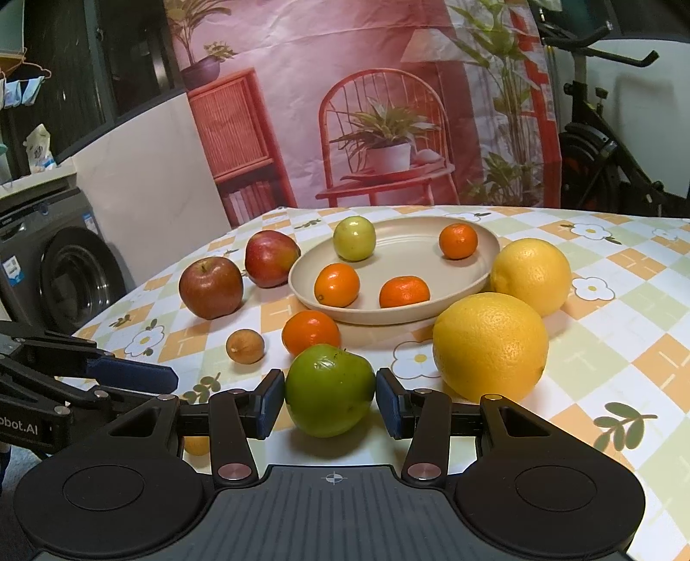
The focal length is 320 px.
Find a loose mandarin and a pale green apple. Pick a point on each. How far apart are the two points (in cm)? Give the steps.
Loose mandarin: pixel (311, 332), depth: about 21.0 cm
Pale green apple: pixel (355, 238), depth: about 32.5 cm
Gap in the image plane: about 9.3 cm
Depth gap = 32.5 - 21.0 = 11.5 cm
Distance = sqrt(gap in the image plane^2 + depth gap^2) = sqrt(9.3^2 + 11.5^2) = 14.8 cm
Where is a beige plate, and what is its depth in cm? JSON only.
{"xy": [414, 255], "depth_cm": 32.6}
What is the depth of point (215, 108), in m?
0.764
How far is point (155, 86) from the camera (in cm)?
104.7
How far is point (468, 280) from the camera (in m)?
0.259
